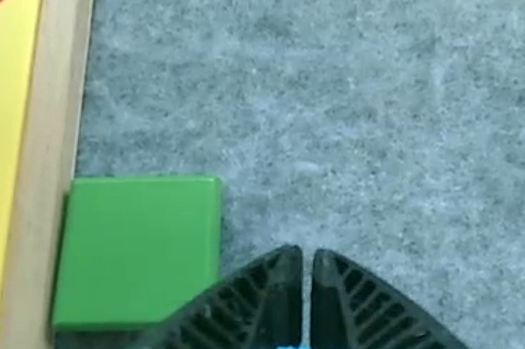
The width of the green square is 0.036 m.
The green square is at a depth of 0.144 m.
